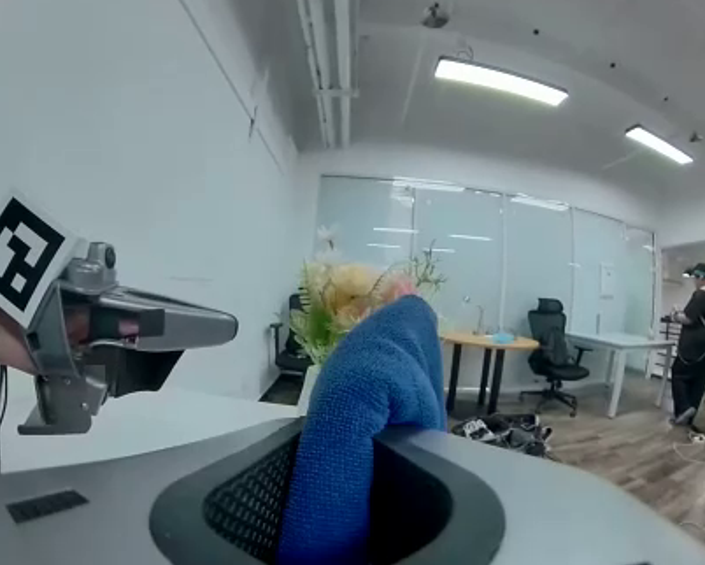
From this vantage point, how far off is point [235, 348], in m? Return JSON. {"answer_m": 1.7}
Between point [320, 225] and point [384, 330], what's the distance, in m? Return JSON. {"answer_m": 3.0}
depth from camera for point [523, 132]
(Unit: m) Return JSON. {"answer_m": 3.1}
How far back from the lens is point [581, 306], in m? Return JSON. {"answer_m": 3.0}
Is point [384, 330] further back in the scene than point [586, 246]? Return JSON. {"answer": false}
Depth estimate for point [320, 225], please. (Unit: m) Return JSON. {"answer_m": 3.0}
